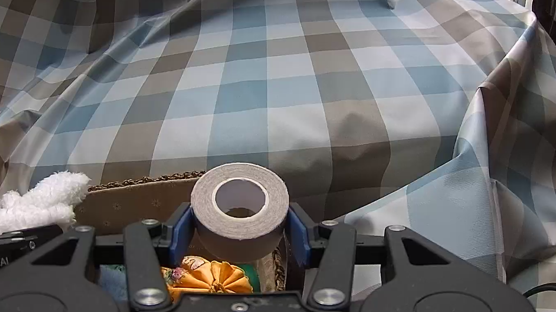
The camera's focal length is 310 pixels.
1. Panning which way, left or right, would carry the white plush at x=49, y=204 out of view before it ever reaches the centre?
right
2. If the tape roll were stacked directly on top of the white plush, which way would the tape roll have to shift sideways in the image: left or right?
left
